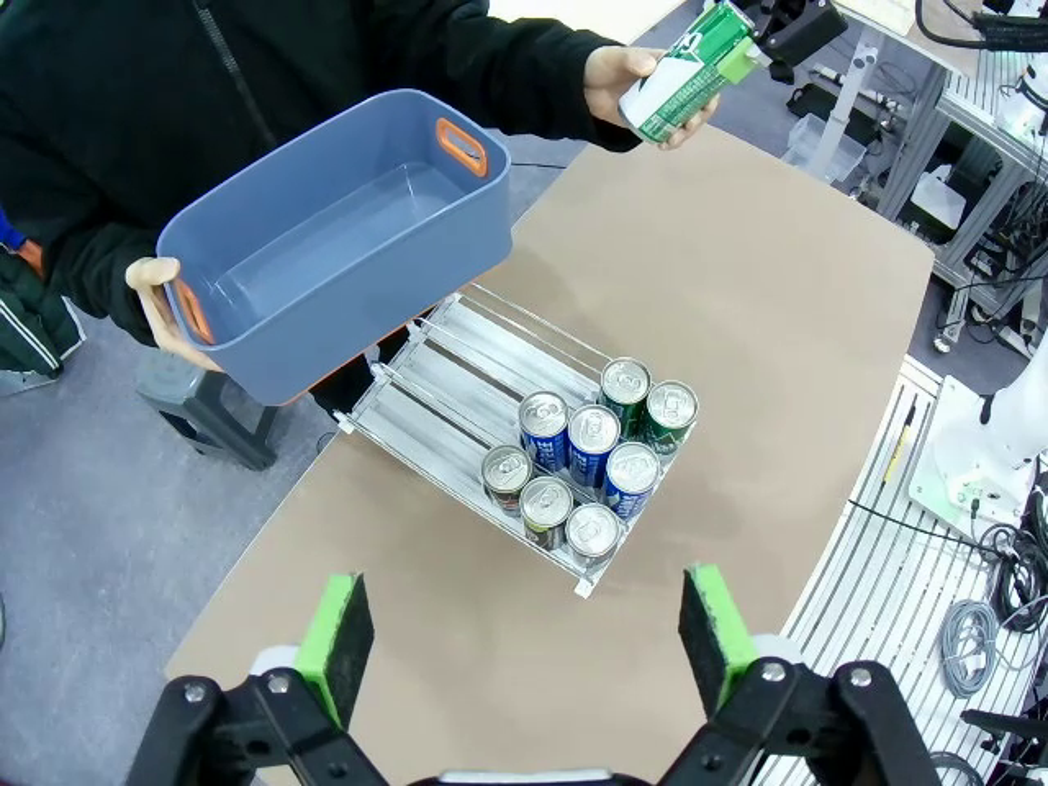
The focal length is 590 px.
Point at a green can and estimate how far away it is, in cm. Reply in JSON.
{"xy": [672, 410], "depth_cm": 57.5}
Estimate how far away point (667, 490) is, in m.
0.69
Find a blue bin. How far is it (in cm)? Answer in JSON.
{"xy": [362, 221], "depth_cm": 54.0}
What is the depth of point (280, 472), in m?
1.67
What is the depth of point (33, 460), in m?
1.72
